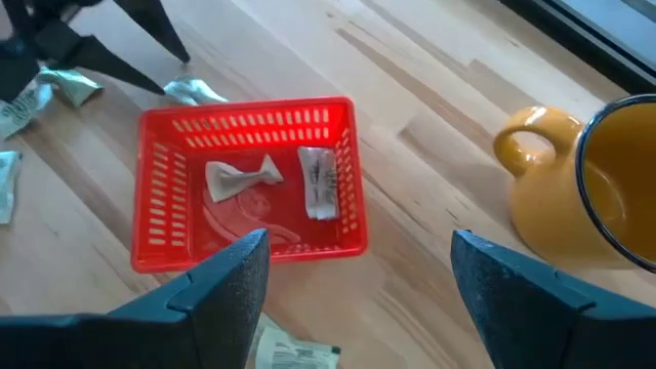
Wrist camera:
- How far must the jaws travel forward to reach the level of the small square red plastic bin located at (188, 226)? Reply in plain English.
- 14.3 centimetres in the pointing direction.
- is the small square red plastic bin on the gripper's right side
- No.
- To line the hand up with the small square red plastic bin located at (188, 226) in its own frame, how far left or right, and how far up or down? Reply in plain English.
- Move 12.9 centimetres left and 6.9 centimetres down.
